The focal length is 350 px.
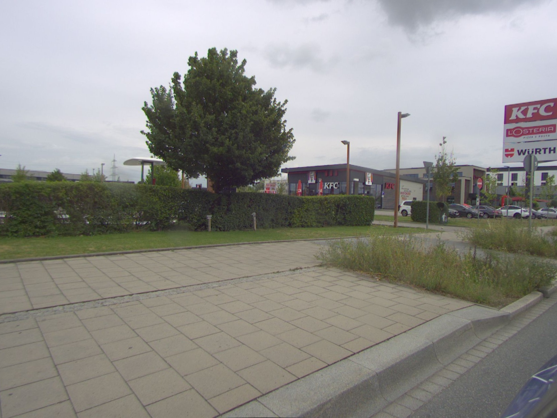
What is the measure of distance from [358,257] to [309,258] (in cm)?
103

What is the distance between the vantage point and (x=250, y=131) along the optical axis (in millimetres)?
11330

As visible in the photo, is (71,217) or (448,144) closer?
(71,217)

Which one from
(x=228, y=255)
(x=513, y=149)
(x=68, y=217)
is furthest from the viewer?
(x=513, y=149)

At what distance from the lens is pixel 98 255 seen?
6.51 m

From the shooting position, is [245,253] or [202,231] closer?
[245,253]

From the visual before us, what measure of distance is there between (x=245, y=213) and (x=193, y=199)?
7.46 ft

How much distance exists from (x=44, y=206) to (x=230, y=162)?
528 centimetres

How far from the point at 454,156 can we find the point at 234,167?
19.4 meters

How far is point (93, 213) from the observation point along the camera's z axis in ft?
32.6

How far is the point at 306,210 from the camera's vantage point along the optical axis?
51.1 ft

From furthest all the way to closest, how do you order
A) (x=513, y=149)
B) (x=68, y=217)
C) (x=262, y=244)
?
(x=513, y=149) → (x=68, y=217) → (x=262, y=244)

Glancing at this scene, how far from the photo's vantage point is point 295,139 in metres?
12.2

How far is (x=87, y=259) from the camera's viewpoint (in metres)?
6.16

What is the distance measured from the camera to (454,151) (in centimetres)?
2450

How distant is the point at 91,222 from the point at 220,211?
4.12 metres

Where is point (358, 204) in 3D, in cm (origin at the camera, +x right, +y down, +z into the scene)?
(394, -20, 1733)

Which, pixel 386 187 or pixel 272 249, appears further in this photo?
pixel 386 187

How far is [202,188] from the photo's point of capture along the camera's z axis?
464 inches

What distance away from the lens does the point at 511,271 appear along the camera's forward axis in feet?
22.3

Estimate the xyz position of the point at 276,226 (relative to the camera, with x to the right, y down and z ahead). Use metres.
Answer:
(-0.06, 0.70, 14.26)

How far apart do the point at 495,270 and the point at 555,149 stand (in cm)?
7047

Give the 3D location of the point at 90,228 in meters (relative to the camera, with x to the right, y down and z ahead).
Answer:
(-5.45, 0.53, 9.85)
